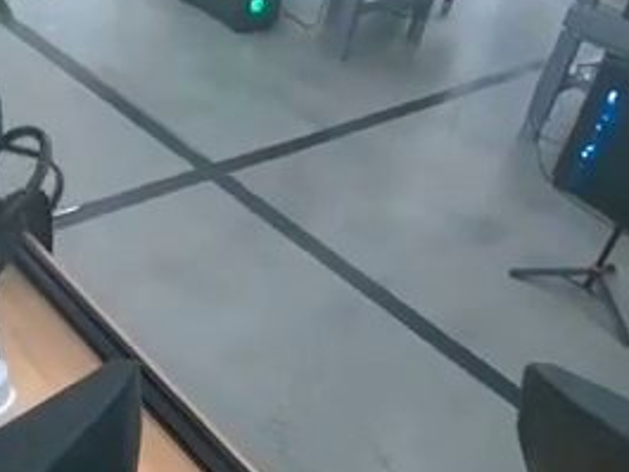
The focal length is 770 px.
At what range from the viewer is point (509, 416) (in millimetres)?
1957

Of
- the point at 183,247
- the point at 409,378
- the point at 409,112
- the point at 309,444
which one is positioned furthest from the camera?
the point at 409,112

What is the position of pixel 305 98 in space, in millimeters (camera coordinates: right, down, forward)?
(-48, -565, 3226)

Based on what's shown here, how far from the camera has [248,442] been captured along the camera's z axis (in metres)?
1.71

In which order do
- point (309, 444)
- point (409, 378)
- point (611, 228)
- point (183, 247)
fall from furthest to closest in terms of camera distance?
point (611, 228)
point (183, 247)
point (409, 378)
point (309, 444)

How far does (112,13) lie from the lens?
140.06 inches

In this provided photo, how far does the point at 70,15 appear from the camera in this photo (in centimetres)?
346.7

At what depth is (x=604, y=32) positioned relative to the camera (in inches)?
114.34

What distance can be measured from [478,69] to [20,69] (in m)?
2.12

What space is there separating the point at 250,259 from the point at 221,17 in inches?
73.50

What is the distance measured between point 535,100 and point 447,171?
60.1 centimetres

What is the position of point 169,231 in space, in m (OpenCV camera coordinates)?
(-0.441, -0.013, 2.304)

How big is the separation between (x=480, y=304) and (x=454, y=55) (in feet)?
6.40

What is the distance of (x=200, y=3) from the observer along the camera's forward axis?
12.451 ft

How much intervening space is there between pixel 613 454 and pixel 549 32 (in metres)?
4.63

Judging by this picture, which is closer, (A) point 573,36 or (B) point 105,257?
(B) point 105,257

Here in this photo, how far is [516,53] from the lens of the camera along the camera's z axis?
4087 millimetres

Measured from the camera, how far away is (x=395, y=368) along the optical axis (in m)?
2.01

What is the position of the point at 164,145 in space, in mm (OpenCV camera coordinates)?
(-532, -316, 2704)

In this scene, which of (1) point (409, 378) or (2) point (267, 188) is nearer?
(1) point (409, 378)

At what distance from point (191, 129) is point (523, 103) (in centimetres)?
160.7

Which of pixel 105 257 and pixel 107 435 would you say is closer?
pixel 107 435

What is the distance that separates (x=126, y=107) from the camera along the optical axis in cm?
287.6
